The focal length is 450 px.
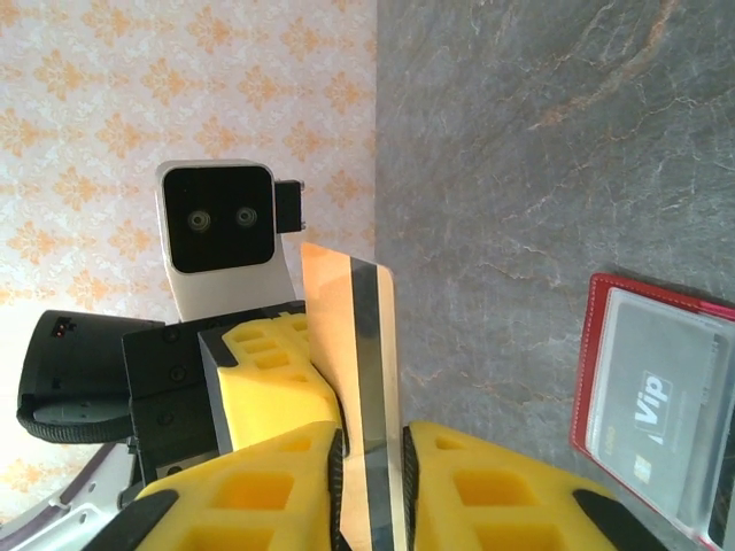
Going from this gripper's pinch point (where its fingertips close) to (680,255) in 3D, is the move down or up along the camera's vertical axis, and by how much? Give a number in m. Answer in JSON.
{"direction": "up", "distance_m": 0.042}

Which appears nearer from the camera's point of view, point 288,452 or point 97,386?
point 288,452

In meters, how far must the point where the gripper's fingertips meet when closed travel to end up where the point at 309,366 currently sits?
0.04

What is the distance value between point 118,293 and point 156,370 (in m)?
0.55

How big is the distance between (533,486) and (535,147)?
0.27 m

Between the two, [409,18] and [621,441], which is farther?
[409,18]

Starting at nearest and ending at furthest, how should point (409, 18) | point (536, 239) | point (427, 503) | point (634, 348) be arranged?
point (427, 503) < point (634, 348) < point (536, 239) < point (409, 18)

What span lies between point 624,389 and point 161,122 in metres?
0.62

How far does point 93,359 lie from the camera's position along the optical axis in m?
0.22

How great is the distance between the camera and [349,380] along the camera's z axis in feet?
0.34

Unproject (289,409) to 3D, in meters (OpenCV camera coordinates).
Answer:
(-0.021, 0.035, 0.115)

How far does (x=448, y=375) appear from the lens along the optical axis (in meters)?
0.44

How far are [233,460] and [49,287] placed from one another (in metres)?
0.68

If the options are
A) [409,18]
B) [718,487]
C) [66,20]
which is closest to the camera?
[718,487]

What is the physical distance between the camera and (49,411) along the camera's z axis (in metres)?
0.21

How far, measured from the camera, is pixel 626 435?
21.9 centimetres

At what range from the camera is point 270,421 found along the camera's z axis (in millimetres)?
118

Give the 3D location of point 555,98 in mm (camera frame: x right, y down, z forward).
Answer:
(111, -105, 269)

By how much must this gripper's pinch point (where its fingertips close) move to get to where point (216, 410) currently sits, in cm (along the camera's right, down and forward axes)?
(-4.9, 0.8, 4.6)

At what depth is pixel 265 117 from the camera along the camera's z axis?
63.6cm

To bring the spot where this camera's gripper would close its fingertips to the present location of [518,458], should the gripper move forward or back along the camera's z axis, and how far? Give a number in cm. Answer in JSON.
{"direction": "back", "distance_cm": 2.1}

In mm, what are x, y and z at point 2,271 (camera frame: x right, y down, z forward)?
(-493, 0, 593)

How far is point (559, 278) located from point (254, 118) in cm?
50.6

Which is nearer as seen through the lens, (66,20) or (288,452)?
(288,452)

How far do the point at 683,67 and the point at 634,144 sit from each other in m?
0.04

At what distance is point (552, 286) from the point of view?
28.1 centimetres

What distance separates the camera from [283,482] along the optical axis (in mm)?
69
